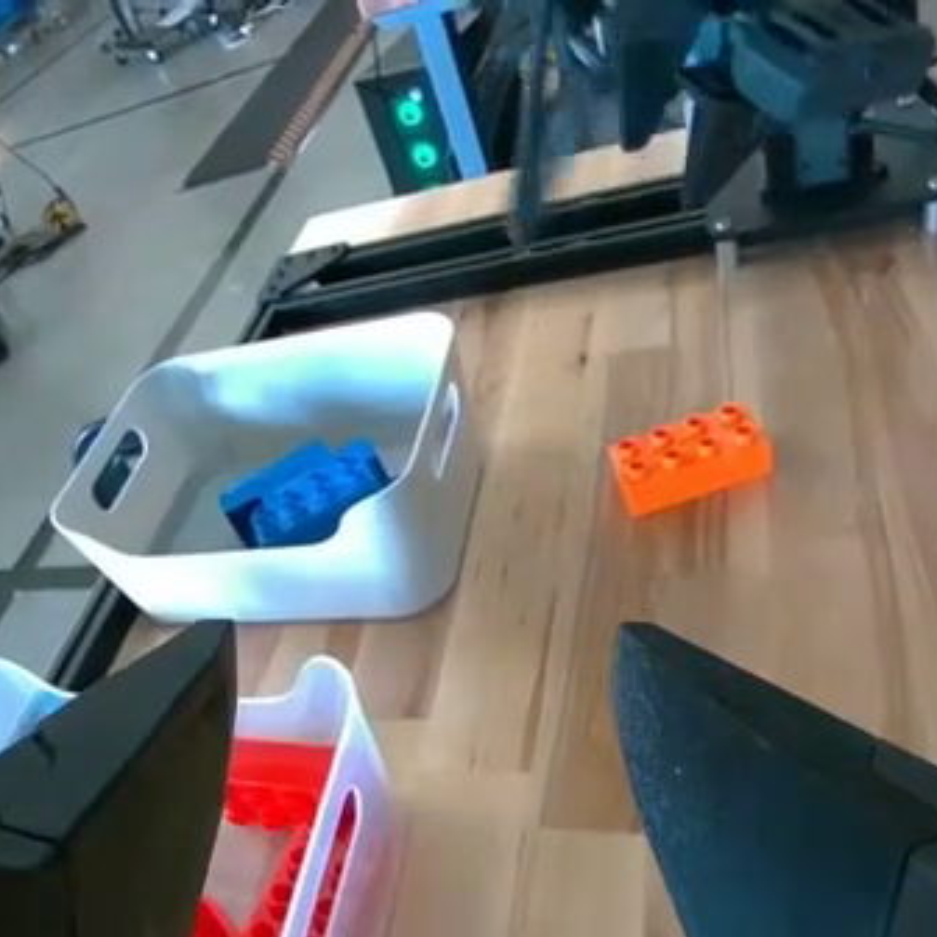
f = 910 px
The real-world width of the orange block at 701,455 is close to 3.5 cm.
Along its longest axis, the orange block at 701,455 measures 6.3 cm.
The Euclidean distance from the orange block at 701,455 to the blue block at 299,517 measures 18.5 cm.
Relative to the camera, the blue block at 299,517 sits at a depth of 43.7 cm.
